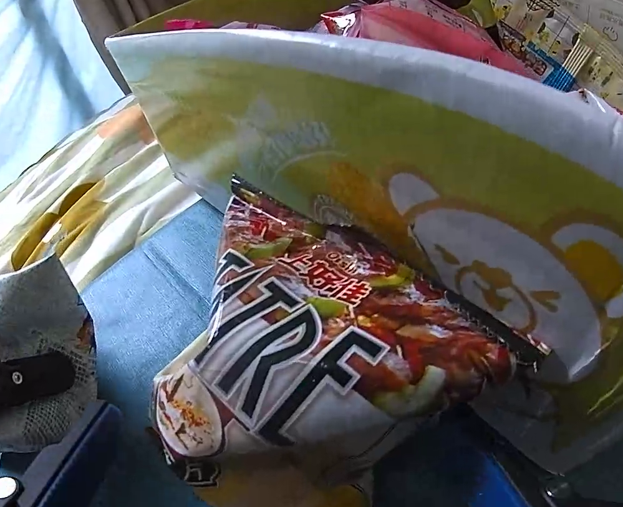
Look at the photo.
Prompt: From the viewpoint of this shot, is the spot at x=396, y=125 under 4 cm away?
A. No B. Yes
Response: A. No

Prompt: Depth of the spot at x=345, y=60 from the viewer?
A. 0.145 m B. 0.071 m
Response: B. 0.071 m

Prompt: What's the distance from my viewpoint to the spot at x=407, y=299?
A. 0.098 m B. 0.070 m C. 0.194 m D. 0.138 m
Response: A. 0.098 m

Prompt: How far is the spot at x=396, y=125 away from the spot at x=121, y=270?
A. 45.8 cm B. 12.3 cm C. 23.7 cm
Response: C. 23.7 cm

